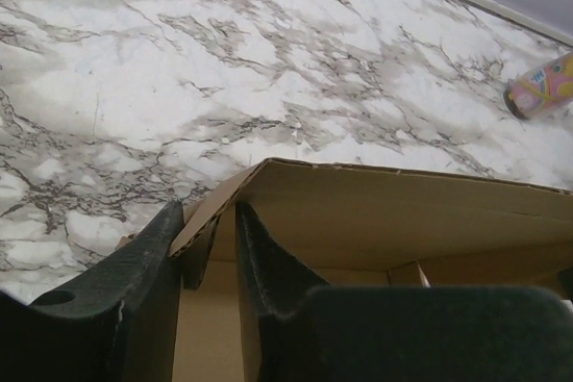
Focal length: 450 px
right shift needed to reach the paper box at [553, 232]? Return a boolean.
true
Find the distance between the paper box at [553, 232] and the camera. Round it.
20 centimetres
